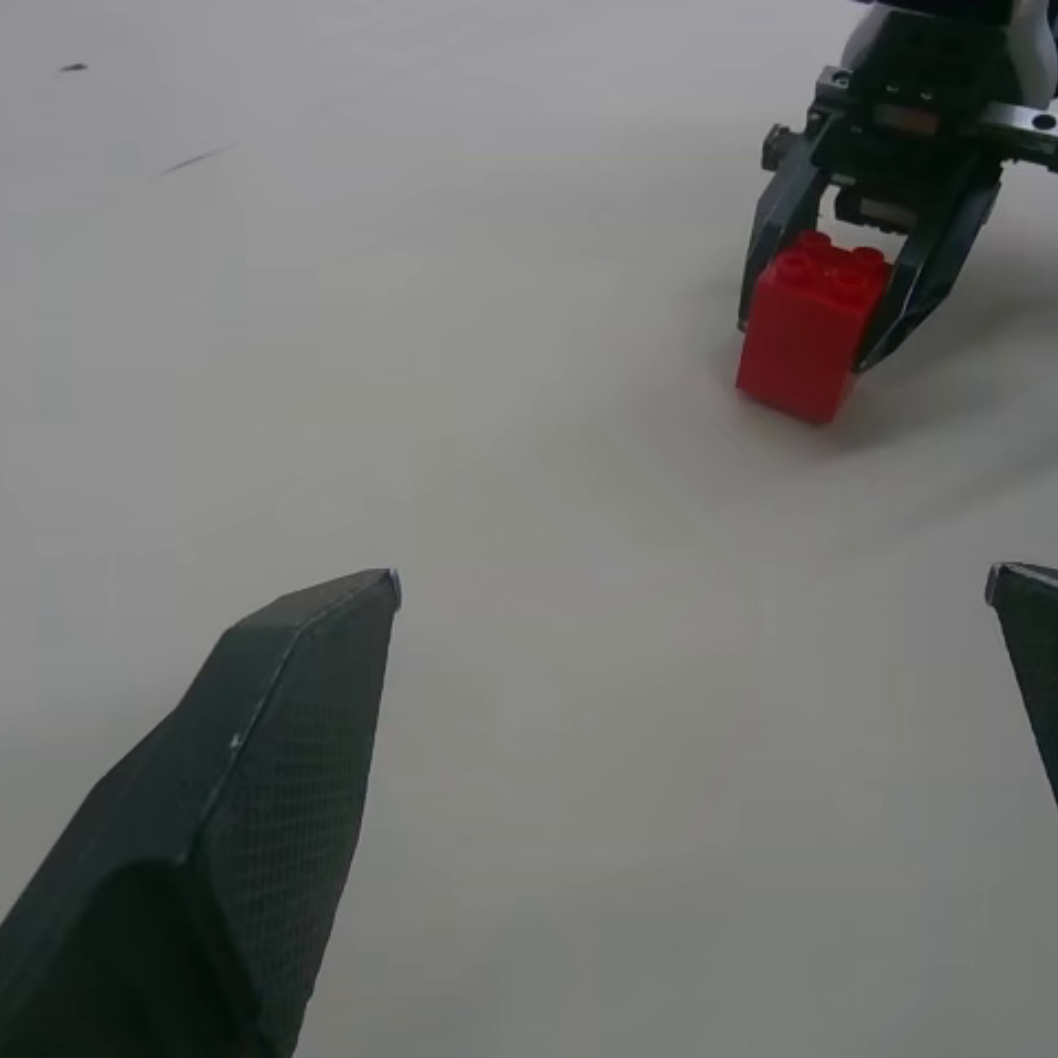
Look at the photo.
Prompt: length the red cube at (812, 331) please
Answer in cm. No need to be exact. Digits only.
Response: 5

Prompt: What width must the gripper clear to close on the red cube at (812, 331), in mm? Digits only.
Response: 31

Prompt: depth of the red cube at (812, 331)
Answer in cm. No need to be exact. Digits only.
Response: 24

